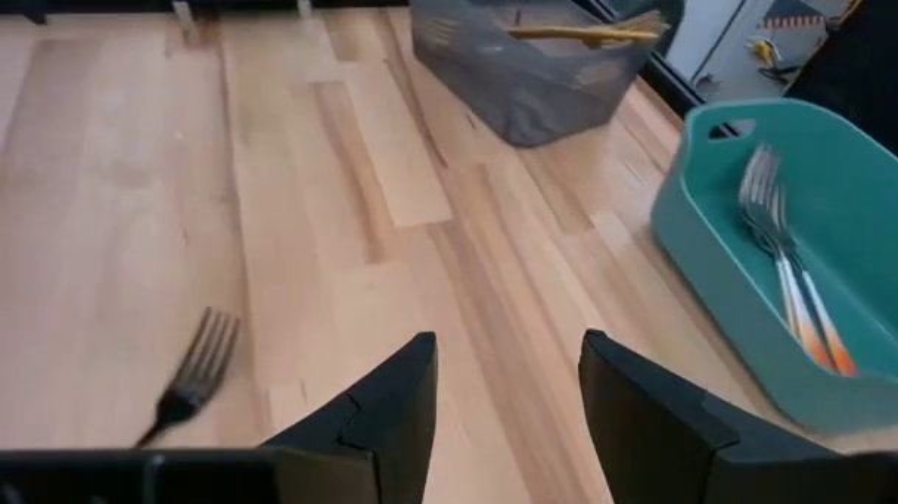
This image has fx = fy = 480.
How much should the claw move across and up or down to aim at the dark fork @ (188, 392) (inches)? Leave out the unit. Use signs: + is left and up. (5.8, -3.2)
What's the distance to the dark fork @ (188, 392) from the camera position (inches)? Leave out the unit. 9.0
